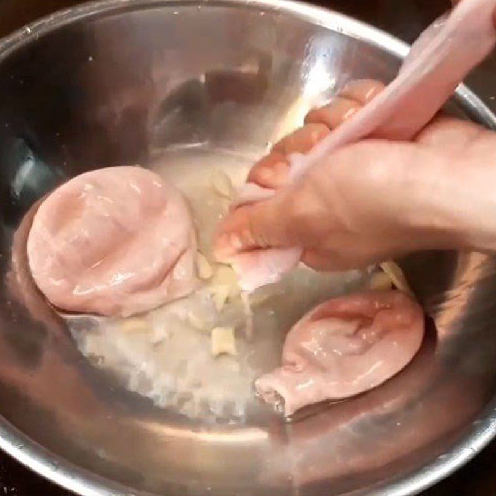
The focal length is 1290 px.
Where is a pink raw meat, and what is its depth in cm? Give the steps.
Pixel: (113, 243)
Edge pixels: (28, 252), (194, 234)
Size in pixels = √((194 − 28)² + (252 − 234)²) = 167 px
Real size ≈ 11.7 cm
Depth = focal length × real size ÷ size in pixels = 1290 × 11.7 ÷ 167 = 90.4 cm
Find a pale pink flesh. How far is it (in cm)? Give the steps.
Pixel: (345, 349)
Edge pixels: (261, 395), (420, 307)
Size in pixels = √((420 − 261)² + (395 − 307)²) = 182 px
Real size ≈ 12.1 cm
Depth = focal length × real size ÷ size in pixels = 1290 × 12.1 ÷ 182 = 85.8 cm
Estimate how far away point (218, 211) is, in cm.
97.2
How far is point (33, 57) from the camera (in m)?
0.917
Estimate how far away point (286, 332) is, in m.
0.909
